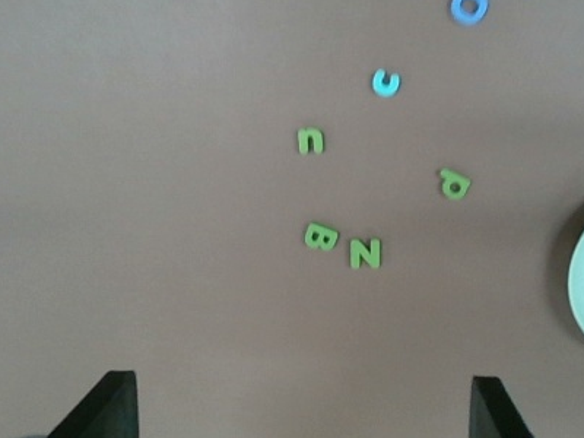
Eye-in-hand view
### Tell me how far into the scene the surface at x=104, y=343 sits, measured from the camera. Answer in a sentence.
In this image, the depth of the surface at x=104, y=343 is roughly 644 millimeters.

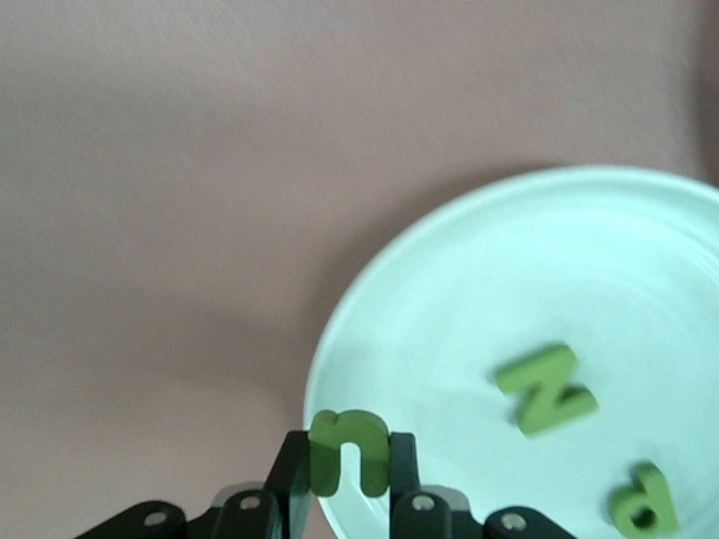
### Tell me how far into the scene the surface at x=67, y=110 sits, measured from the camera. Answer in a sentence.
In this image, the depth of the surface at x=67, y=110 is roughly 206 millimeters.

